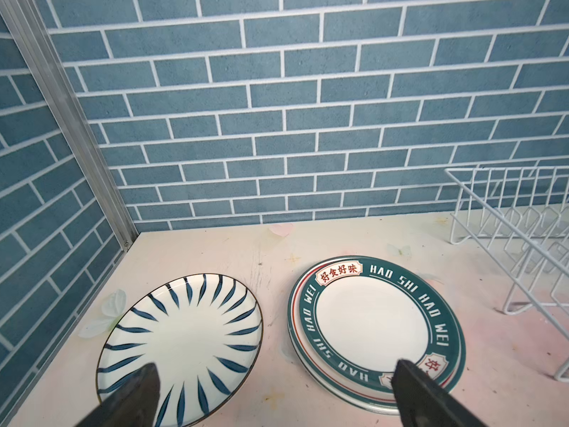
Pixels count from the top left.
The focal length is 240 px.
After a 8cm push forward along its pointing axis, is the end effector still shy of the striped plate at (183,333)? yes
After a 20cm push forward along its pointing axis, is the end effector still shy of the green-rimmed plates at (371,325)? no
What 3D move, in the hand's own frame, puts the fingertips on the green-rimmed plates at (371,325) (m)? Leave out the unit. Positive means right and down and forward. +0.128, +0.150, +0.165
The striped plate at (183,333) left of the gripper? yes
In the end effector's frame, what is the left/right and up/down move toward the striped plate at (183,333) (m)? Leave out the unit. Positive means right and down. -0.125, +0.176
